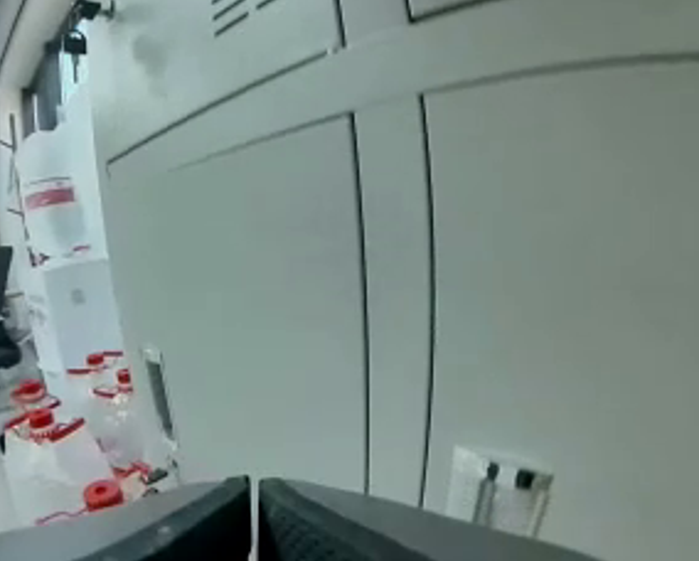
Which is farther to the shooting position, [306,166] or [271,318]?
[271,318]

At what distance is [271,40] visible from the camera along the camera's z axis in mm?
186

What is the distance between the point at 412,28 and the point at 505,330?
0.437ft

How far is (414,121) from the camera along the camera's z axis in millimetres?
158

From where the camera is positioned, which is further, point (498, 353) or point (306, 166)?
point (306, 166)

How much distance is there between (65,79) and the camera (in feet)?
6.98

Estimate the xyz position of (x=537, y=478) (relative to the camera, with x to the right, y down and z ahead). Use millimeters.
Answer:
(86, 84, 151)

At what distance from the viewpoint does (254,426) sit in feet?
0.81

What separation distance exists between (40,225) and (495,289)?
1.56 m

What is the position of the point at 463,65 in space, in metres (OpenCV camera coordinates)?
(0.050, -0.086, 0.143)

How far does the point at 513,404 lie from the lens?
0.508ft

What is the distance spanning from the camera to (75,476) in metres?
0.31

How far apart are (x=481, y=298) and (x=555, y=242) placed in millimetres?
37

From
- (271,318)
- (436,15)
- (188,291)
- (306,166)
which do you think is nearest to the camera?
(436,15)

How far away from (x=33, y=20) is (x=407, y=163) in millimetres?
3292

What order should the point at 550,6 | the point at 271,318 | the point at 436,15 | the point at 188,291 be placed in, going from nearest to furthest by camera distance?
the point at 550,6
the point at 436,15
the point at 271,318
the point at 188,291

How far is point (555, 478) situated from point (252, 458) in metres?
0.20

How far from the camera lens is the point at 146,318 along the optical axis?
0.31 metres

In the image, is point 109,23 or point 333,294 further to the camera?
point 109,23

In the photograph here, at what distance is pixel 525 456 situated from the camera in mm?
154

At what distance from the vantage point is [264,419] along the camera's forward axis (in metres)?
0.24

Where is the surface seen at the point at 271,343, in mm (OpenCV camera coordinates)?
(-47, 39, 226)

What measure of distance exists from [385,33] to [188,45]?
0.15 meters
